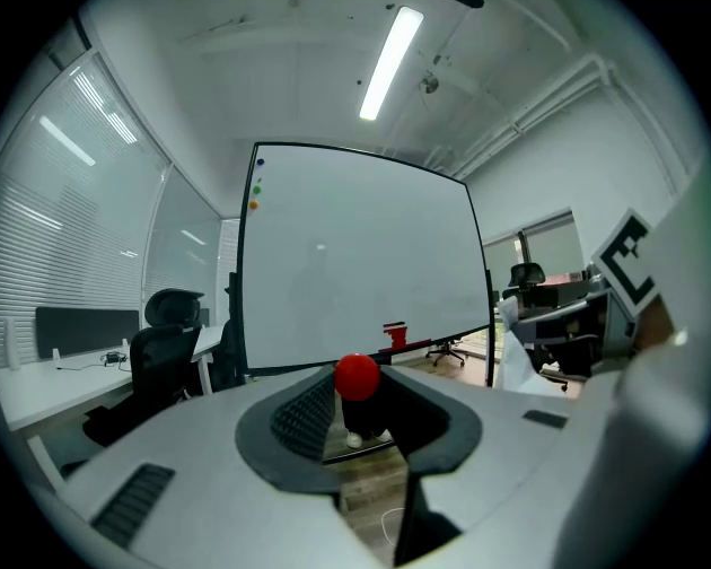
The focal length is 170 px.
Work out how far the small red round magnet near (x=356, y=377) is from the spot at pixel (x=476, y=378). Tell me briefly. Around 255.4 centimeters, point to point.
Say whether the spot at pixel (x=326, y=417) sits closer to the lens than the spot at pixel (x=231, y=250) does. (yes/no) yes
Which of these two is further from the camera: the spot at pixel (x=405, y=298), the small red round magnet near (x=356, y=377)? Tell me briefly. the spot at pixel (x=405, y=298)
Depth order question: does the spot at pixel (x=481, y=312) come after the spot at pixel (x=242, y=326) going away from the camera? (yes/no) yes
